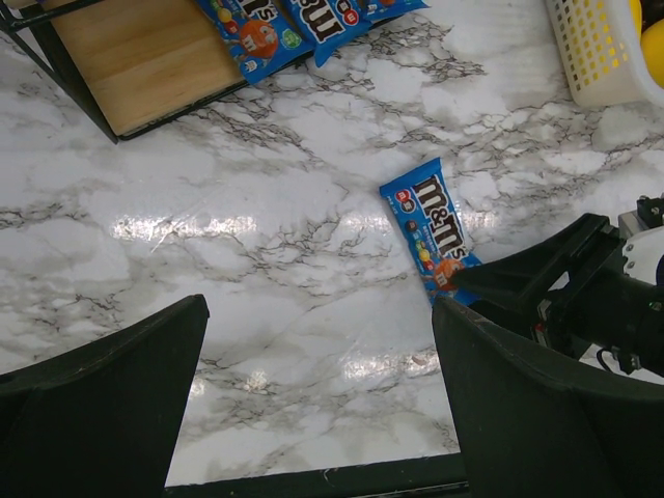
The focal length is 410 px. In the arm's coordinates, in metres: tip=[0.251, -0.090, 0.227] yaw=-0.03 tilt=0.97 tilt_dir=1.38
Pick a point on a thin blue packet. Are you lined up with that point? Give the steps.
Thin blue packet: at (328, 23)
Spot straight below the gripper: (273, 293)
Gap right in the image ≈ 0.040 m
Gap up in the image ≈ 0.227 m
Image right, in the arm's axes = (cos(yaw), sin(yaw)) = (cos(-0.03), sin(-0.03)) = (1.000, -0.030)
Image up, in the arm's axes = (-sin(yaw), cos(yaw)) = (0.030, 1.000)
Move = gap right × image right + gap up × image up = 0.040 × (1.000, -0.030) + 0.227 × (0.030, 1.000) = (0.047, 0.226) m
Target = tip + move = (0.251, -0.090) + (0.047, 0.226) = (0.298, 0.136) m
Distance to move = √(0.047² + 0.226²) = 0.231 m
Lined up (within 0.02 m)? 0.231 ≥ 0.02, so no
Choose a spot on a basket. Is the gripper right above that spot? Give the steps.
Basket: at (596, 33)
Spot straight below the gripper: (273, 293)
Gap right in the image ≈ 0.284 m
Gap up in the image ≈ 0.235 m
Image right, in the arm's axes = (cos(yaw), sin(yaw)) = (cos(-0.03), sin(-0.03)) = (1.000, -0.030)
Image up, in the arm's axes = (-sin(yaw), cos(yaw)) = (0.030, 1.000)
Move = gap right × image right + gap up × image up = 0.284 × (1.000, -0.030) + 0.235 × (0.030, 1.000) = (0.291, 0.226) m
Target = tip + move = (0.251, -0.090) + (0.291, 0.226) = (0.542, 0.136) m
Distance to move = √(0.291² + 0.226²) = 0.368 m
Lined up (within 0.02 m)? 0.368 ≥ 0.02, so no
